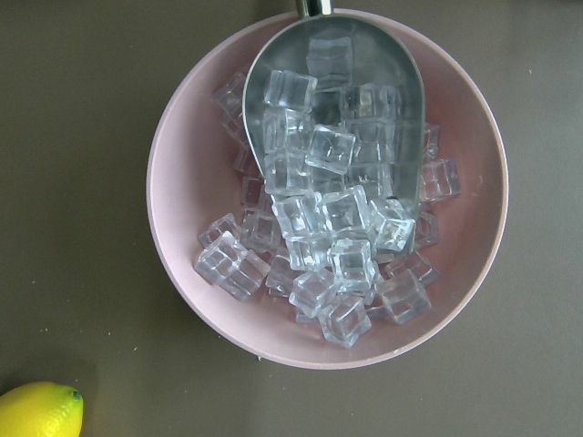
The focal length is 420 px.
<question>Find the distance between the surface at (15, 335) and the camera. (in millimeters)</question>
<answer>338 mm</answer>
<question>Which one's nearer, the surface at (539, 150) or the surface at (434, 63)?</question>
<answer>the surface at (434, 63)</answer>
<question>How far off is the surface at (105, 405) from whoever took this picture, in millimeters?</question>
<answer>335 mm</answer>
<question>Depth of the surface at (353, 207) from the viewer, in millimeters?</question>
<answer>235 mm</answer>
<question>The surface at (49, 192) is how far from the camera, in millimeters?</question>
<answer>338 mm</answer>
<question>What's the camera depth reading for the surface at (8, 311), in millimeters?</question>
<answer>338 mm</answer>
